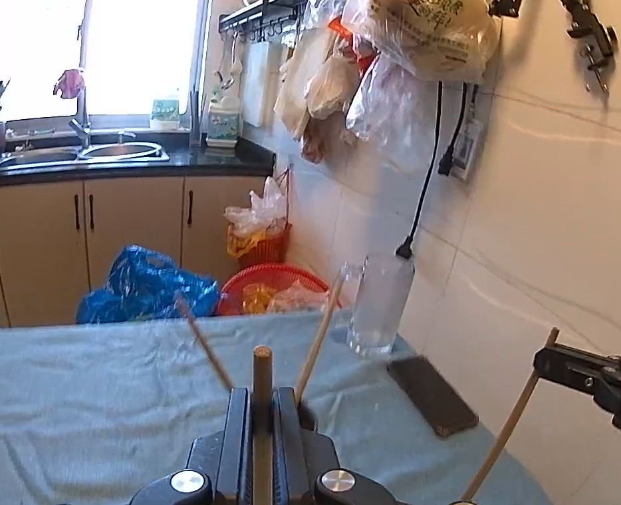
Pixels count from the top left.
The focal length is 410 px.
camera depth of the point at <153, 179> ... 1373 mm
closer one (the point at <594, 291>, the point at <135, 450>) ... the point at <135, 450>
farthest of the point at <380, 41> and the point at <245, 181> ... the point at <245, 181>
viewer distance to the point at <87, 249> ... 1343 mm
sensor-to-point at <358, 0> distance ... 605 mm
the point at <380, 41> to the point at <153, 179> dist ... 1004 mm
